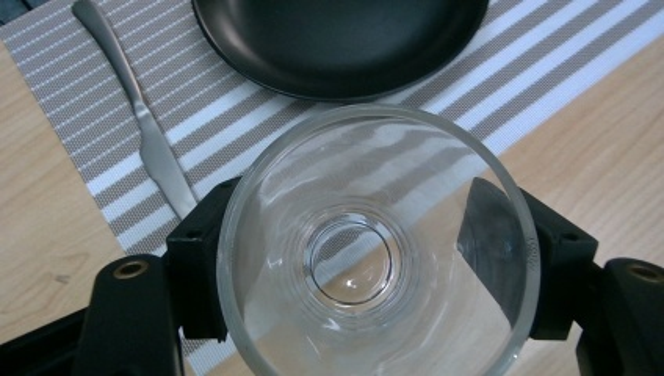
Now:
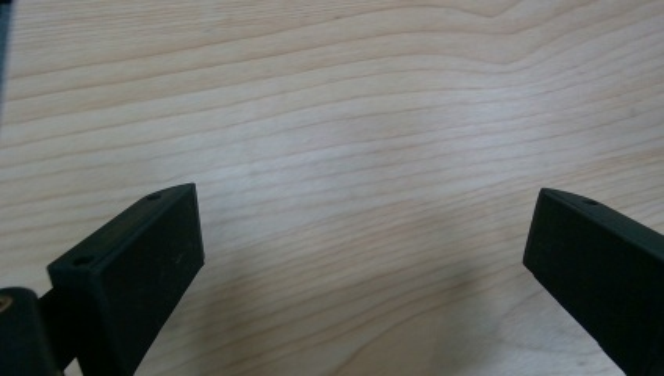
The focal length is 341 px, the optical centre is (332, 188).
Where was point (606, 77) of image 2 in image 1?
out of view
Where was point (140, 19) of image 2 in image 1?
out of view
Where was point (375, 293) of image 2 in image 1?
out of view
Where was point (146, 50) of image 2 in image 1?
out of view
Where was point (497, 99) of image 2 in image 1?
out of view
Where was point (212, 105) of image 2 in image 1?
out of view
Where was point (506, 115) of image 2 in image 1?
out of view
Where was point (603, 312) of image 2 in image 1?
on the gripper
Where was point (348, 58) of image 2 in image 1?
out of view
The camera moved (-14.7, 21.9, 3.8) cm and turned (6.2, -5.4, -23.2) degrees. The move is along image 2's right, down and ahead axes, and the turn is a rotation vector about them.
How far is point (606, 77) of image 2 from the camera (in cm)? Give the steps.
Same point in image 1: out of view, so can't triangulate
Depth by eye ≈ 13.5 cm
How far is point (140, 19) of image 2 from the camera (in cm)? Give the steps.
Same point in image 1: out of view, so can't triangulate
Depth by eye ≈ 14.4 cm
